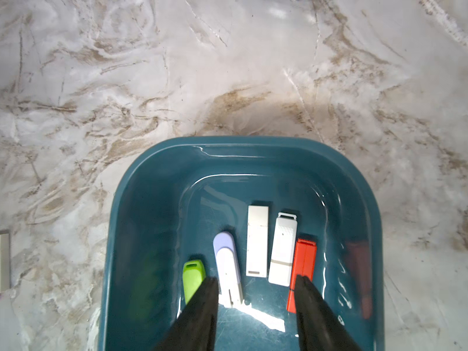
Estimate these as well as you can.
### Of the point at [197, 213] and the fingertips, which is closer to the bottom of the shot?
the fingertips

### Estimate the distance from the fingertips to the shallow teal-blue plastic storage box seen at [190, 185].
0.117 m

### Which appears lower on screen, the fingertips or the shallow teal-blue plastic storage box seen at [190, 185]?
the fingertips

